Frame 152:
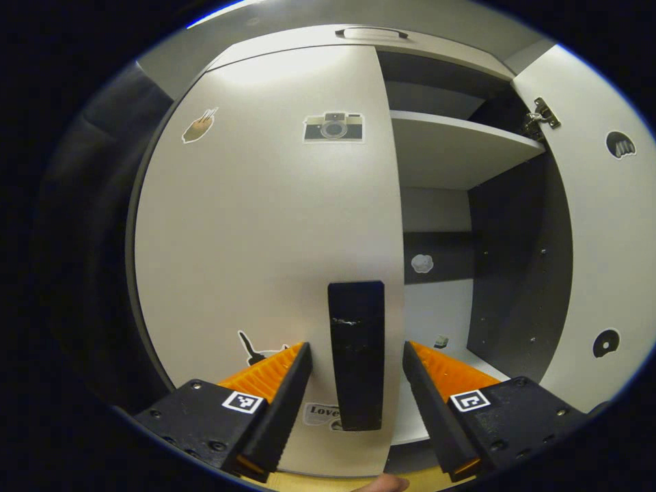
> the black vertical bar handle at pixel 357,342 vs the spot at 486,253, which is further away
spot at 486,253
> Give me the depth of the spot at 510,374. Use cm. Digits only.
24.7
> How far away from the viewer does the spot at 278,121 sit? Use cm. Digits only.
15.5
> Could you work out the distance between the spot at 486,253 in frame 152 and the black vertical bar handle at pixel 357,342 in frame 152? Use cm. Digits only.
44.9
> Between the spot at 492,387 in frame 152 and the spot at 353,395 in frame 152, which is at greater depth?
spot at 353,395 in frame 152
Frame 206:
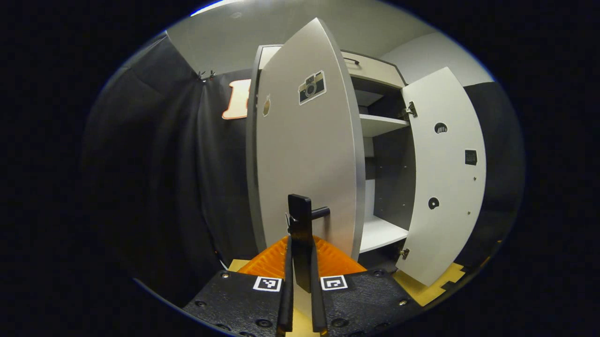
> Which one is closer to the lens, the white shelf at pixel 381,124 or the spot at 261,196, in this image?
spot at 261,196
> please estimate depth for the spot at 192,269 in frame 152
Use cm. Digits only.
15.3
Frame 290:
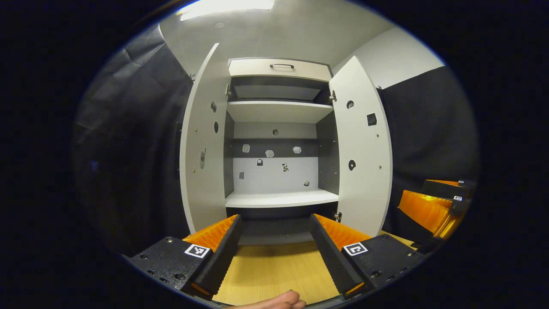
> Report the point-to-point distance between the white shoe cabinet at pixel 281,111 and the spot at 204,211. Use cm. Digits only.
54.2
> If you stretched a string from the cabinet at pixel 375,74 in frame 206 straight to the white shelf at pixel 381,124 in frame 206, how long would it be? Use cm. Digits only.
19.5
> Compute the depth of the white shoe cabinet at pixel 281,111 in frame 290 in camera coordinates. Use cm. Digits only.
60.2
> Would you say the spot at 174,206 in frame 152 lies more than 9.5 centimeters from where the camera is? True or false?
true
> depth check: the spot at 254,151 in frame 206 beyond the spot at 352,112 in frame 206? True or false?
true
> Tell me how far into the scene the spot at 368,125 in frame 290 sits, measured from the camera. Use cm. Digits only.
32.2
